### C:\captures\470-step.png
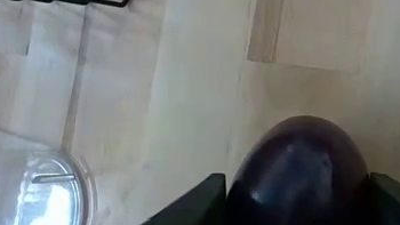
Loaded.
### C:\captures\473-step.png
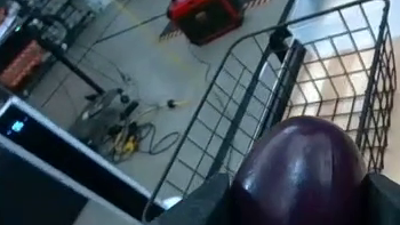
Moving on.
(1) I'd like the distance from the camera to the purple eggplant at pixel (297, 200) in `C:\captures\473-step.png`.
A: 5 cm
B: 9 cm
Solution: B
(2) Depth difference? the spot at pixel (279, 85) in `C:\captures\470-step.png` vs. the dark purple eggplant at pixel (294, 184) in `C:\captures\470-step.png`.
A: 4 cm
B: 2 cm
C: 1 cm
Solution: A
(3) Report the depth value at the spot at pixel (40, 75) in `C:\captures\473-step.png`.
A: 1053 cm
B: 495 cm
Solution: B
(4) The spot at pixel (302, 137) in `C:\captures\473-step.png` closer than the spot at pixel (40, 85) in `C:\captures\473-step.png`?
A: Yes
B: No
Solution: A
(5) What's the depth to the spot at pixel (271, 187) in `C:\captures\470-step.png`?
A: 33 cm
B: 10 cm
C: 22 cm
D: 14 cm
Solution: B
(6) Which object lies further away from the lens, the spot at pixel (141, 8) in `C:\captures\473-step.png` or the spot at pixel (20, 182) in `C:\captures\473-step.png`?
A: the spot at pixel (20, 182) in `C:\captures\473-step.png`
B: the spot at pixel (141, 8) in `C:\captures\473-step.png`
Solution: B
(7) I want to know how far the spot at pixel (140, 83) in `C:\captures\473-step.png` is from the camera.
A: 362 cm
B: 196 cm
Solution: A
